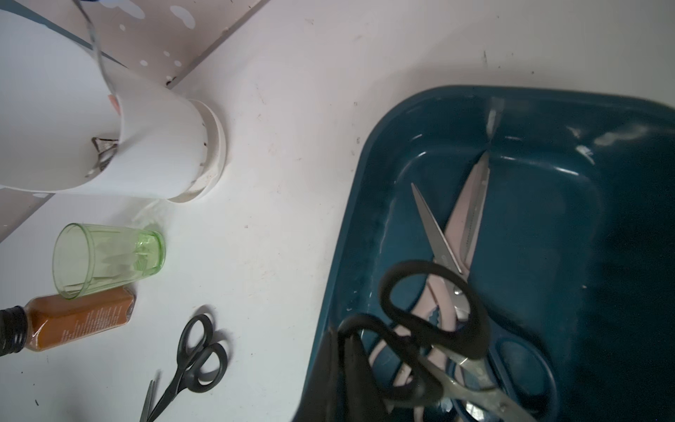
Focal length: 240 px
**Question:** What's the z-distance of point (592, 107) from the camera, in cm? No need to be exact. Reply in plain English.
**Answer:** The image puts point (592, 107) at a depth of 11cm.

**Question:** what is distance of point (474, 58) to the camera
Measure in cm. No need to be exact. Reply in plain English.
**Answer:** The camera is separated from point (474, 58) by 19cm.

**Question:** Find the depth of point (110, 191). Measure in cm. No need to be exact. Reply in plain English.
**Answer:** The distance between the lens and point (110, 191) is 21cm.

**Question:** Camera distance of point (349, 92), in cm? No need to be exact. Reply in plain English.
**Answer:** From the viewpoint of this photo, point (349, 92) is 22cm away.

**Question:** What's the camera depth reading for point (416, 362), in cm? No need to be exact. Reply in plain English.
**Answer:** Along the camera's viewing axis, point (416, 362) is 9cm out.

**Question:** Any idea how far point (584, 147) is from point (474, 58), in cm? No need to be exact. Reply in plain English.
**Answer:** The segment joining point (584, 147) and point (474, 58) has a length of 10cm.

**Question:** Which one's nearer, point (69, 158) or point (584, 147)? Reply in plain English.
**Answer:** Between point (69, 158) and point (584, 147), the one closer to the camera is point (584, 147).

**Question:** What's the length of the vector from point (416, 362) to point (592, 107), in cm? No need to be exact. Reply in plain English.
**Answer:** The distance separating point (416, 362) and point (592, 107) is roughly 14cm.

